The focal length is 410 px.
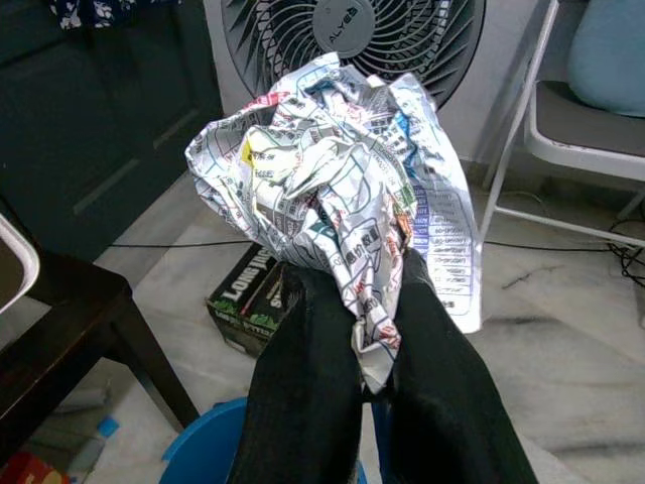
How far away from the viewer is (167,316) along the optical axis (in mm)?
948

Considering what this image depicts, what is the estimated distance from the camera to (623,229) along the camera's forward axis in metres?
1.11

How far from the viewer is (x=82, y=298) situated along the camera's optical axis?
1.544ft

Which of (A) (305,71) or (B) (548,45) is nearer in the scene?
(A) (305,71)

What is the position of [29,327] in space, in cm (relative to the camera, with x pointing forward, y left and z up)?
(44.9, 32.1, -9.6)

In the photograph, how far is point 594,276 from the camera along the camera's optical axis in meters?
1.01

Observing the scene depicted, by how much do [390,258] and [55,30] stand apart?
1.06 m

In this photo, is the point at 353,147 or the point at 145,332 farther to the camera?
the point at 145,332

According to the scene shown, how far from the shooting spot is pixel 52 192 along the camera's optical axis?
914 mm

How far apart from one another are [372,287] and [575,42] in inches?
39.98

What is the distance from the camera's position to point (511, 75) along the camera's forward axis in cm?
107.0

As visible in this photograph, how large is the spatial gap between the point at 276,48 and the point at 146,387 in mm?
538

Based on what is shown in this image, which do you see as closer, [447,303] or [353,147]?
[353,147]

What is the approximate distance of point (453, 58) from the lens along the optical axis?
39.4 centimetres

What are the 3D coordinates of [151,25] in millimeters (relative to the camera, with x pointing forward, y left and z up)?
(1069, 446, 565)

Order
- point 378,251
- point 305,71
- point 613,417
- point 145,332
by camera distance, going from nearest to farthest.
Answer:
1. point 378,251
2. point 305,71
3. point 145,332
4. point 613,417

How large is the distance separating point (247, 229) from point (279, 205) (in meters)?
0.01

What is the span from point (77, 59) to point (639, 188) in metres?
1.45

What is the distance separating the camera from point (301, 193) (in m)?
0.08

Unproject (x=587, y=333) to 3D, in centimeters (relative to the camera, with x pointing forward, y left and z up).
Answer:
(90.2, -59.3, -20.7)

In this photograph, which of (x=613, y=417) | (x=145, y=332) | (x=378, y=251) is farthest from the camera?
(x=613, y=417)

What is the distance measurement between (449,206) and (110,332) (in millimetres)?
489

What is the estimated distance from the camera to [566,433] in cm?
77.4
